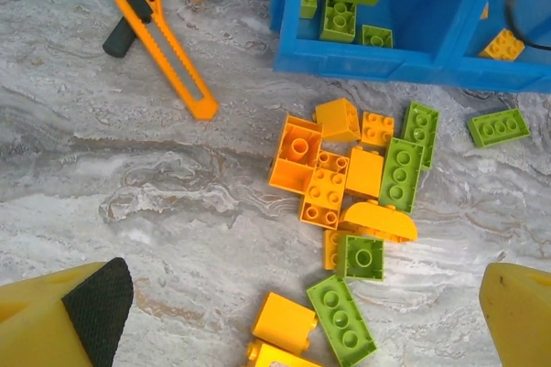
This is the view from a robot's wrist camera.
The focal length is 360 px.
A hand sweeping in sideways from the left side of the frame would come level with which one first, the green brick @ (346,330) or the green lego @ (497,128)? the green brick
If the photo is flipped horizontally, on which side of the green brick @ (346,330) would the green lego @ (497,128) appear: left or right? left
